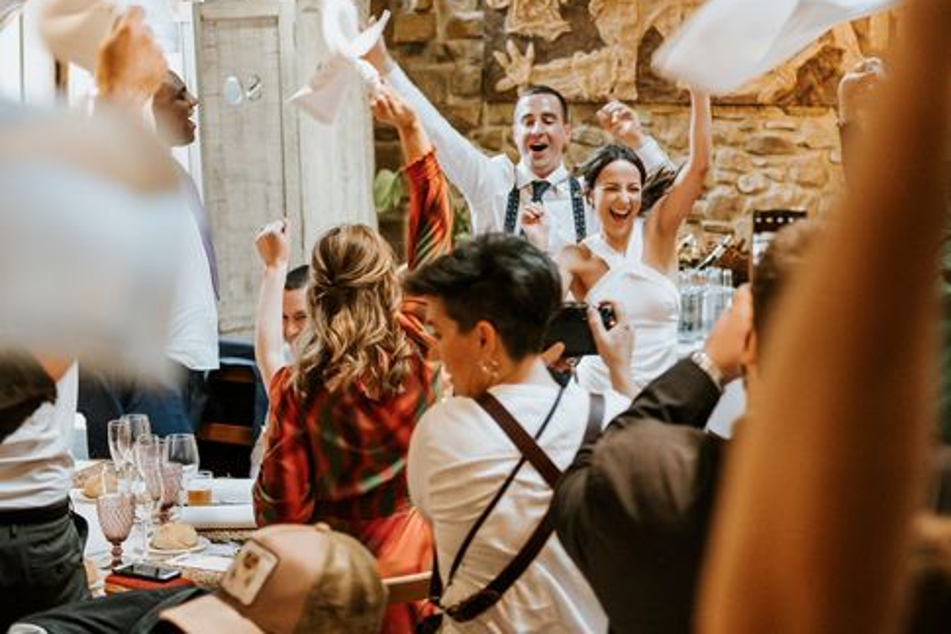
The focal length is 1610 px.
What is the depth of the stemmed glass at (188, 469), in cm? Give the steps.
Edges: (179, 433), (184, 504)
True size across the line of sight ~ 17.5 cm
Apparent size = sqrt((184 - 179)**2 + (504 - 433)**2) = 71 px
Distance from the camera = focal length * true size / apparent size = 1610 * 17.5 / 71 = 396.8 cm
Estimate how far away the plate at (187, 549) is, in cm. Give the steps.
Edges: (151, 556), (217, 546)
True size across the line of sight ~ 15.5 cm
Apparent size = sqrt((217 - 151)**2 + (556 - 546)**2) = 67 px
Distance from the camera = focal length * true size / apparent size = 1610 * 15.5 / 67 = 372.5 cm
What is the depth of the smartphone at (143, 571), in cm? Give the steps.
Edges: (119, 567), (179, 577)
True size across the line of sight ~ 13.2 cm
Apparent size = sqrt((179 - 119)**2 + (577 - 567)**2) = 61 px
Distance from the camera = focal length * true size / apparent size = 1610 * 13.2 / 61 = 348.4 cm
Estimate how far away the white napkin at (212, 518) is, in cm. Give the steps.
Edges: (177, 517), (253, 515)
True size across the line of sight ~ 19.0 cm
Apparent size = sqrt((253 - 177)**2 + (517 - 515)**2) = 76 px
Distance from the camera = focal length * true size / apparent size = 1610 * 19.0 / 76 = 402.5 cm
